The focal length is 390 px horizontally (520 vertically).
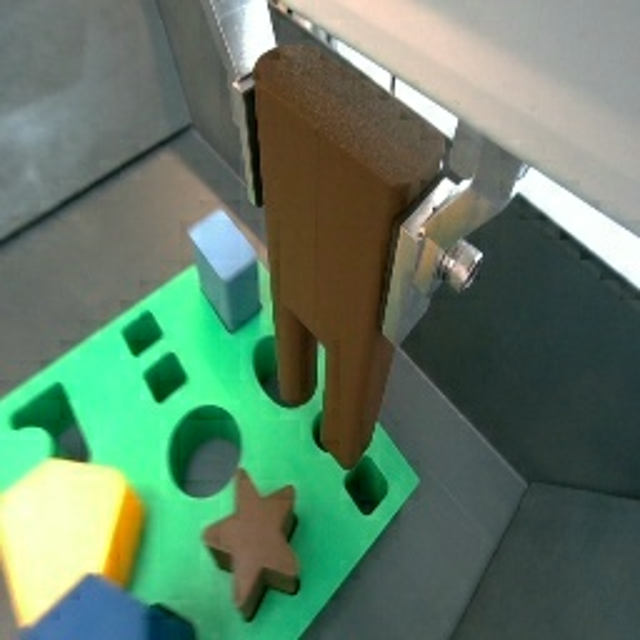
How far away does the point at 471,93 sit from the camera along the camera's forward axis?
2.72 inches

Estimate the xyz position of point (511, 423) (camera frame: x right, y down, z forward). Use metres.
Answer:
(0.169, 0.066, 0.330)

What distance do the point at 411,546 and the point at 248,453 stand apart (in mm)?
142

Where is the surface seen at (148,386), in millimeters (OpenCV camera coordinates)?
(-131, 40, 310)

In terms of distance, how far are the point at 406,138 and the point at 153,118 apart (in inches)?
18.35

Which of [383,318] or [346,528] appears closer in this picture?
[383,318]

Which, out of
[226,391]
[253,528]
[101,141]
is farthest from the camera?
[101,141]

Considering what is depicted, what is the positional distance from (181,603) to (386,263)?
0.213 m

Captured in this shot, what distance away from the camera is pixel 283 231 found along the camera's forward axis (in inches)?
5.78

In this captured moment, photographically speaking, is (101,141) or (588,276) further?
(101,141)

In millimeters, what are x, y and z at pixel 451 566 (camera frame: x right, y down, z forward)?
(109, 145, 304)

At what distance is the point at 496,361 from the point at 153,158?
425mm

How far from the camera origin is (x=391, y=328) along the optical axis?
13.0cm

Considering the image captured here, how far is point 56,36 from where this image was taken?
434 millimetres

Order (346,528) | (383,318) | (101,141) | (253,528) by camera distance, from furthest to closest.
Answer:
1. (101,141)
2. (346,528)
3. (253,528)
4. (383,318)

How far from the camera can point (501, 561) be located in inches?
11.76

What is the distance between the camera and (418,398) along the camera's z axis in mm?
365

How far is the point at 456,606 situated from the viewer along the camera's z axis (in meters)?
0.292

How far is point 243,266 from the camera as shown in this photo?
0.292 m

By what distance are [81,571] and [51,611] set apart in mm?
53

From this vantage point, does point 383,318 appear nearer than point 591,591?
Yes

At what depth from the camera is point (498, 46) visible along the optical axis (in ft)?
0.207
